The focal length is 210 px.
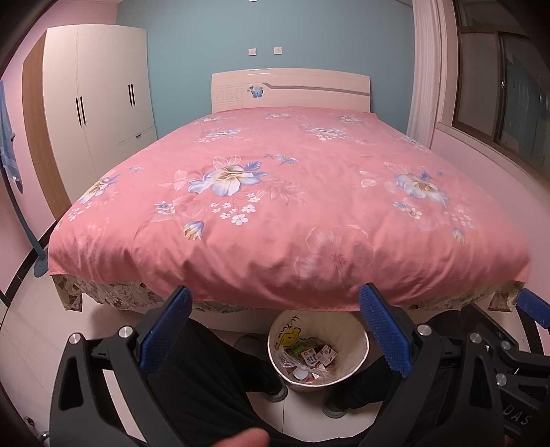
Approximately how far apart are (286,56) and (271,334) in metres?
2.453

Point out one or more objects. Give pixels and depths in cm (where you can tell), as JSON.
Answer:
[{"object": "crumpled clear wrapper", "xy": [290, 359]}, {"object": "pale tiled floor", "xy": [45, 330]}, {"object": "bed", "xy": [275, 192], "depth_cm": 50.0}]

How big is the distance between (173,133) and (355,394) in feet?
5.584

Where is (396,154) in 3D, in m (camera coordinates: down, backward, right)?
(-0.333, -0.797, 0.538)

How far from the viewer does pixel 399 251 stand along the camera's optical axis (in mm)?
368

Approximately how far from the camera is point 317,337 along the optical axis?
0.635 m

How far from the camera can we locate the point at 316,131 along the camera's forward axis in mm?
1089

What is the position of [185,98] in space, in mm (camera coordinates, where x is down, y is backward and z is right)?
(-1557, -2016, -1110)

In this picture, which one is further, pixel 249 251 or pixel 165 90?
pixel 165 90

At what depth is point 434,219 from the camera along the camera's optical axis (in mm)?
413

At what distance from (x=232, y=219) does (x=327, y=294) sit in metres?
0.241

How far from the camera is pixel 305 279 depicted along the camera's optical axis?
1.230 feet

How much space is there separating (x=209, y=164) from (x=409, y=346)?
73.0 cm

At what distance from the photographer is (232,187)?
527mm

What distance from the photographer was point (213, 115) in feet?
6.071

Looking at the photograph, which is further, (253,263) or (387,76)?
(387,76)

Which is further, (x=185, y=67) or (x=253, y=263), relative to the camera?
(x=185, y=67)

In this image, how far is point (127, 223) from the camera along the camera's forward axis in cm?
41.5
